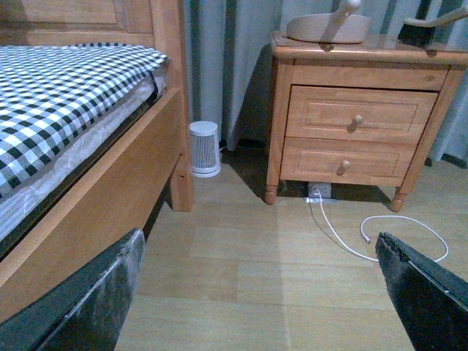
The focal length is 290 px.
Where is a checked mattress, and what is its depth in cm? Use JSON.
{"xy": [59, 96], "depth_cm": 36.4}
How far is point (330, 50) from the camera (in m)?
0.700
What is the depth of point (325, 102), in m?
0.772
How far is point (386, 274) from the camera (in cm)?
9.6
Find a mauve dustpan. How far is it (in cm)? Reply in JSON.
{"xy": [329, 27], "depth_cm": 71.0}
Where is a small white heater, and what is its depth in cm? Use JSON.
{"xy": [205, 148], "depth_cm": 96.8}
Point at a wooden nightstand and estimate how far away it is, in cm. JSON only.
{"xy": [358, 124], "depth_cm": 79.7}
